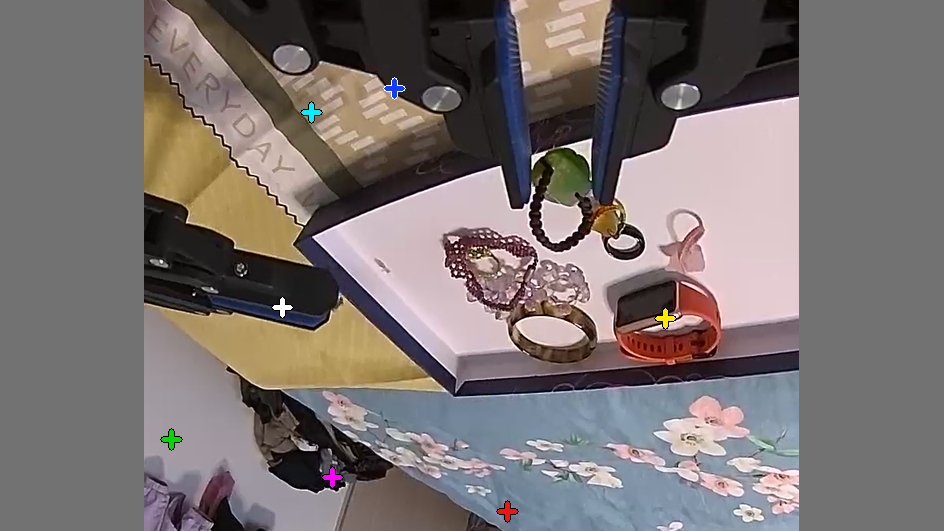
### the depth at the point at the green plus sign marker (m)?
Its depth is about 1.379 m.

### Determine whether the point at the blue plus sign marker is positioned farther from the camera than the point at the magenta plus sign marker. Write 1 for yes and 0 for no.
0

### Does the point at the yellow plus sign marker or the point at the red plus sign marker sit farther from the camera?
The point at the red plus sign marker is the farther one.

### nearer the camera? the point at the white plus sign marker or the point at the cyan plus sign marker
Should be the point at the white plus sign marker.

